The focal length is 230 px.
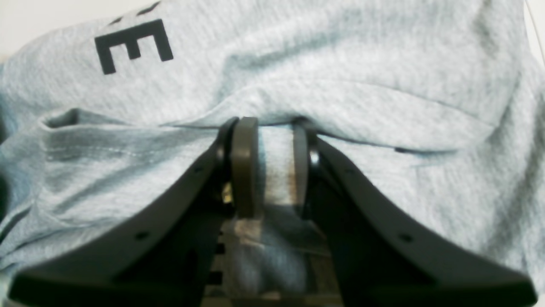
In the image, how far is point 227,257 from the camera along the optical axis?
10.9cm

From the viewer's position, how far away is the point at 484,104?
0.11 m

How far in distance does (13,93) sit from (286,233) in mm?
184

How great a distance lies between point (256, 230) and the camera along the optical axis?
110mm

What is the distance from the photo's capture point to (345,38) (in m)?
0.12

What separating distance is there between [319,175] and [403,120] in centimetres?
5.8

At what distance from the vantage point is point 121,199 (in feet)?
0.39

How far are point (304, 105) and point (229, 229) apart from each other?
0.222 feet

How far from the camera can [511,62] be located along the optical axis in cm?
10.8

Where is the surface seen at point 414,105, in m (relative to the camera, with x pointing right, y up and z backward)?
(0.070, 0.024, -0.116)

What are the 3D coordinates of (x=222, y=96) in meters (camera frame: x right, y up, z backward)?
(-0.029, 0.032, -0.131)

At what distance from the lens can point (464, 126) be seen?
0.11 metres

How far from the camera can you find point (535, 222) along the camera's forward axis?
0.10 m

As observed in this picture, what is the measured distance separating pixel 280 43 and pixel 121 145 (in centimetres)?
9.8

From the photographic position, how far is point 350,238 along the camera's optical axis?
0.241 ft

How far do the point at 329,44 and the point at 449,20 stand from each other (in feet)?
0.20

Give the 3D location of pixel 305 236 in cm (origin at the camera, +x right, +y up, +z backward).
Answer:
(1.5, -3.8, -10.7)

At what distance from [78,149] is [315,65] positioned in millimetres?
131
